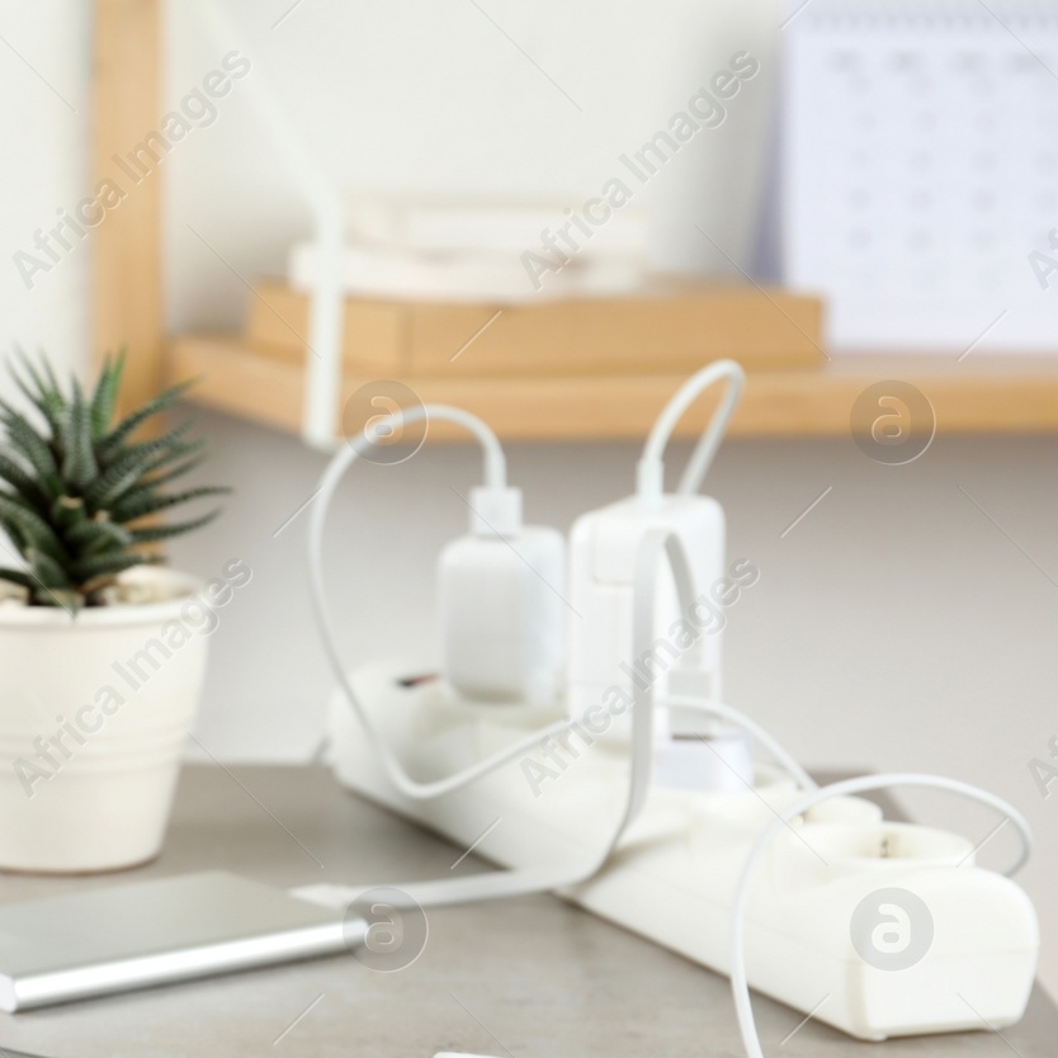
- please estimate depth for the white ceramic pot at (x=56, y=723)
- 72.5 cm
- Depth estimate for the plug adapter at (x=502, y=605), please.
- 77.3 cm
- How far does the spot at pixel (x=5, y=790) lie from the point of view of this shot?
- 73.4 cm
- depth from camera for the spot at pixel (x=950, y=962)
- 62.6 cm
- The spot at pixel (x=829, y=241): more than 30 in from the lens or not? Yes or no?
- yes
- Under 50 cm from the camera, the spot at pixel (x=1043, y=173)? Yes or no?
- no
